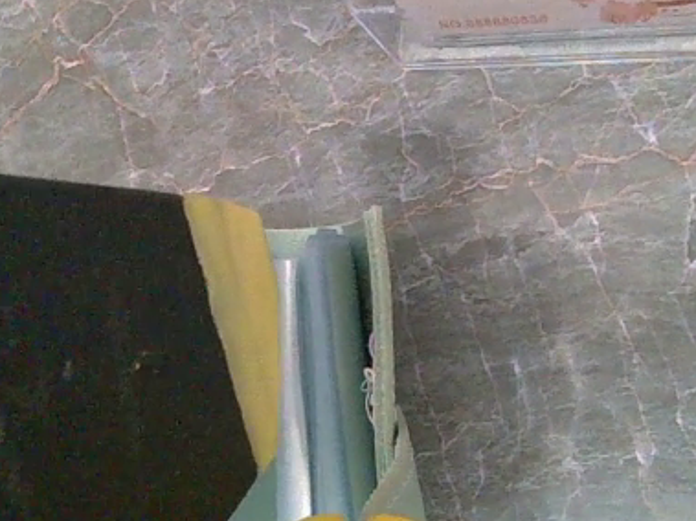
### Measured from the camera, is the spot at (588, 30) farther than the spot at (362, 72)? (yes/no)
No

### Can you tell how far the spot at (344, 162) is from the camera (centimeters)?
20.4

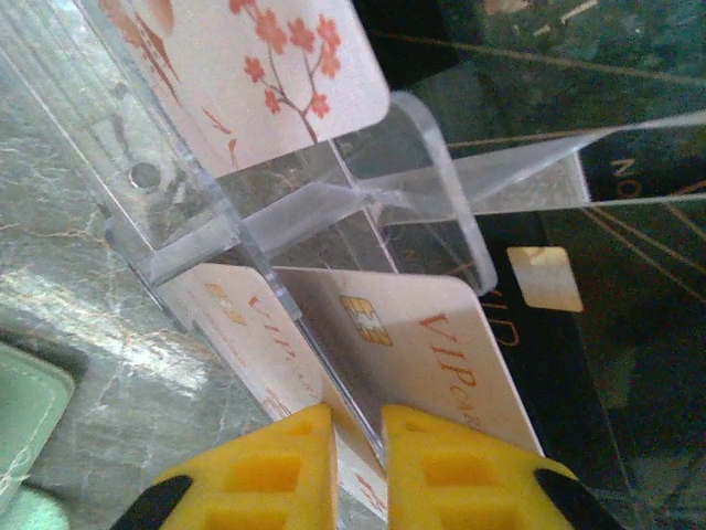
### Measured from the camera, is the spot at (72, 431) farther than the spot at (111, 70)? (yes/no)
Yes

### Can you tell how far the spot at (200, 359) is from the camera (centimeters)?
12.5

